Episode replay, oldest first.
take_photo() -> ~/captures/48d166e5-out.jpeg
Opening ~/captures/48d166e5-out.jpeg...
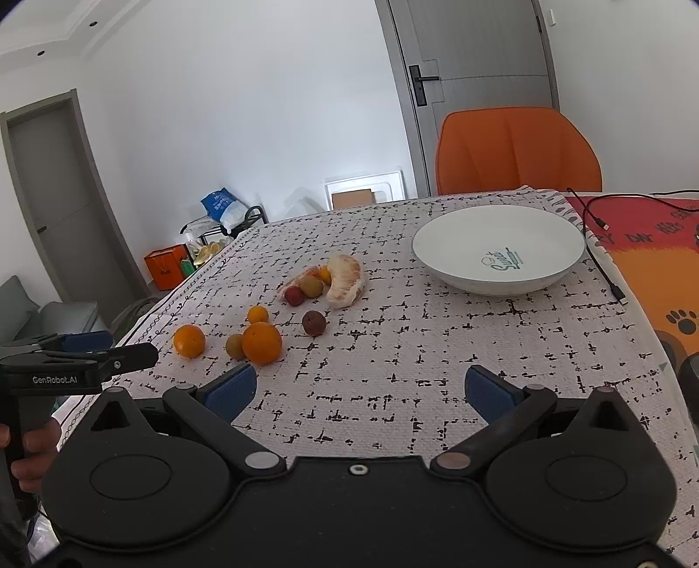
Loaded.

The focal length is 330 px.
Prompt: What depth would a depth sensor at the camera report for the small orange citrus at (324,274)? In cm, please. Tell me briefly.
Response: Roughly 41 centimetres from the viewpoint.

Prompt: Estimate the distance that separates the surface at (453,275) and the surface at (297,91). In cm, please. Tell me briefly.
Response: Roughly 178 centimetres in a straight line.

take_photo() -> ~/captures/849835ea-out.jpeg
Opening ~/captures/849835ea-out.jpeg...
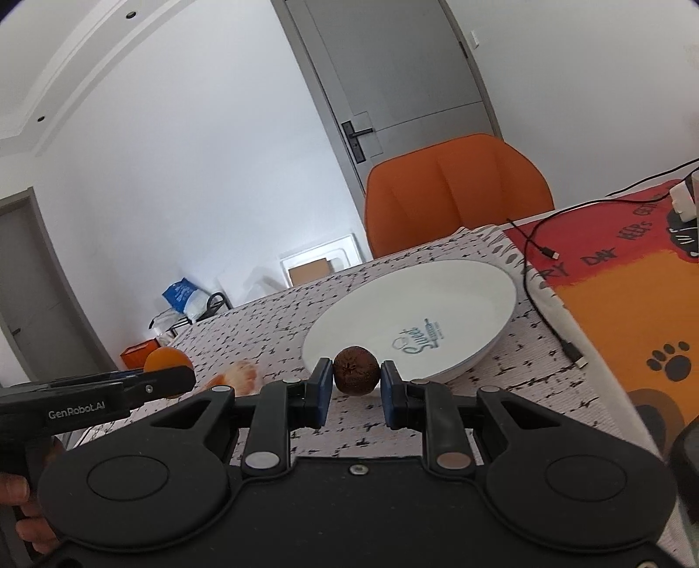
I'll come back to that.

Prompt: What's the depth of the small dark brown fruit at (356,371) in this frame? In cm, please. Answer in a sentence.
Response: The camera is 13 centimetres from the small dark brown fruit at (356,371).

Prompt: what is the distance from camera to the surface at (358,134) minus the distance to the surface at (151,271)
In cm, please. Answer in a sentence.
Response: I'd say -44 centimetres.

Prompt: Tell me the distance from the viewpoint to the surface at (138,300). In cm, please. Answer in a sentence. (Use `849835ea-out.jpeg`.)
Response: It's 210 centimetres away.

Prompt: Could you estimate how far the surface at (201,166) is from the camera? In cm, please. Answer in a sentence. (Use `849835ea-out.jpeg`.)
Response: That's 170 centimetres.

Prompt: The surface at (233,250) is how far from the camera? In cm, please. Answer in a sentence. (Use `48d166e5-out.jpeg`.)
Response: It's 62 centimetres away.

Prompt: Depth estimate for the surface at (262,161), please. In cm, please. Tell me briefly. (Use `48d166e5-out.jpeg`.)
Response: Depth: 189 centimetres.

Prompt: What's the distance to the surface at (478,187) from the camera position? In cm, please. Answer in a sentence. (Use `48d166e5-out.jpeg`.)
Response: The depth is 77 centimetres.

